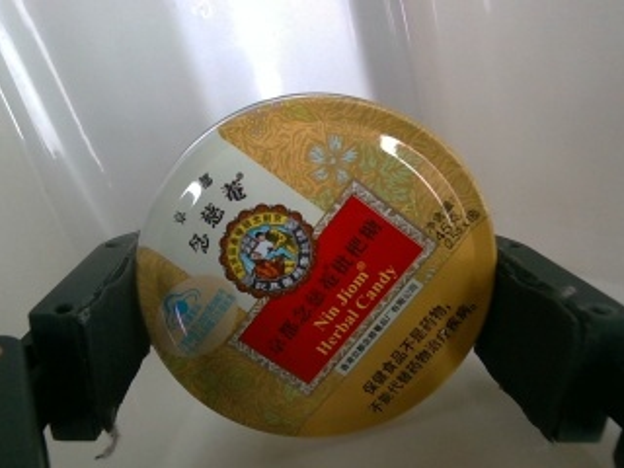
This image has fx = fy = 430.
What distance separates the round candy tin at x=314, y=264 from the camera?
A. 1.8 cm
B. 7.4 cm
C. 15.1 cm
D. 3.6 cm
B
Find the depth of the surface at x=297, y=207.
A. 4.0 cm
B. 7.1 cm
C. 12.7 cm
B
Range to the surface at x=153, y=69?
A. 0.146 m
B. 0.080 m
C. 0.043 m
A
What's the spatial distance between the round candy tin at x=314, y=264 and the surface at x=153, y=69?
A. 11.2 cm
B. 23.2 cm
A
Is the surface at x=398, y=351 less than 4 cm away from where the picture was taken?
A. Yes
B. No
B
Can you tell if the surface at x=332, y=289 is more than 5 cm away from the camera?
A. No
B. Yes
B
